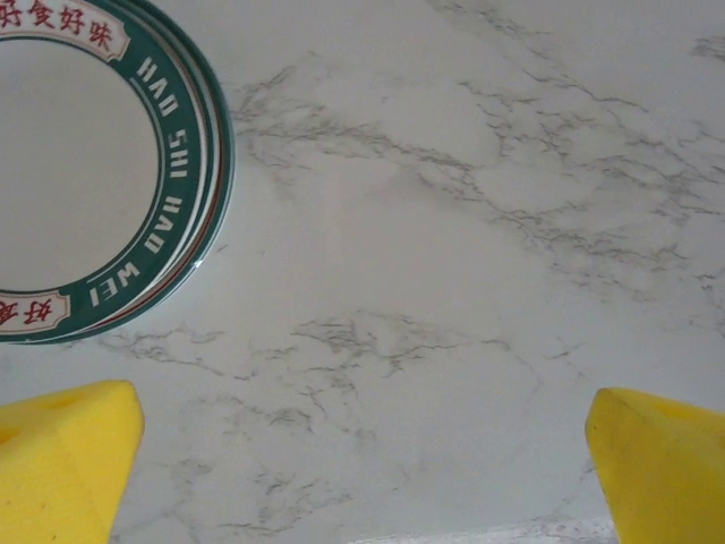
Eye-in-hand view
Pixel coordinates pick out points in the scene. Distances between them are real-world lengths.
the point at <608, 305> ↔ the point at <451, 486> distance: 14.9 cm
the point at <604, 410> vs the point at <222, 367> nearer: The point at <604, 410>
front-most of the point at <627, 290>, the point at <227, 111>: The point at <227, 111>
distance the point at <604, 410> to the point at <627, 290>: 22.2 cm
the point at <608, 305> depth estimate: 27.6 cm
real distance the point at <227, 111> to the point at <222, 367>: 14.6 cm
